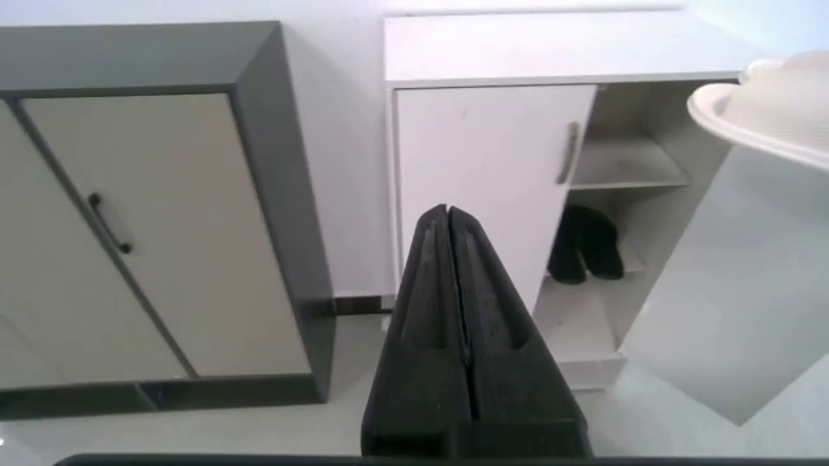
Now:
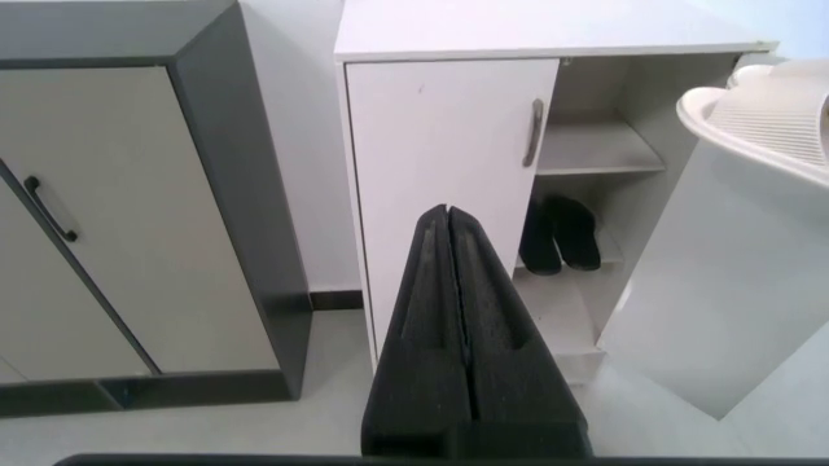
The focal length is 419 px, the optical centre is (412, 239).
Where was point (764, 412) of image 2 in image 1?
[781, 417]
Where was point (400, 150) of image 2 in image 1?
[442, 169]
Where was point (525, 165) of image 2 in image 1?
[558, 182]
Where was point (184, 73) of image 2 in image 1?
[243, 99]
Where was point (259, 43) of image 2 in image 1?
[298, 62]
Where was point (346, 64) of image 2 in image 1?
[396, 90]
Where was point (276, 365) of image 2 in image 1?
[307, 369]
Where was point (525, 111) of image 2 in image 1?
[561, 133]
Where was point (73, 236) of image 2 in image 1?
[127, 248]
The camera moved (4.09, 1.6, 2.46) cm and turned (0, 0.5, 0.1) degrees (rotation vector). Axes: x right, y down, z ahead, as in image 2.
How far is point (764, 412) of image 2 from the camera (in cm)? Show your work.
Same point in image 1: (781, 417)
Lens distortion: small
Without the rotation = (781, 417) rotated by (0, -0.5, -0.1) degrees = (775, 415)
Parallax in x = 775 - 764 = 11 px
Pixels from centre = 775 - 412 = 363 px
Depth = (focal length * move right - pixels from centre * move ahead) / parallax = (419 * 4.09 - 363 * 2.46) / 11 = (1713.71 - 892.98) / 11 = 820.73 / 11 = 74.6 cm
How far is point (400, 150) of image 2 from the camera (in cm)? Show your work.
Same point in image 1: (442, 169)
Lens distortion: small
Without the rotation = (442, 169) rotated by (0, -0.5, -0.1) degrees = (438, 169)
Parallax in x = 438 - 400 = 38 px
Pixels from centre = 438 - 412 = 26 px
Depth = (focal length * move right - pixels from centre * move ahead) / parallax = (419 * 4.09 - 26 * 2.46) / 38 = (1713.71 - 63.96) / 38 = 1649.75 / 38 = 43.4 cm
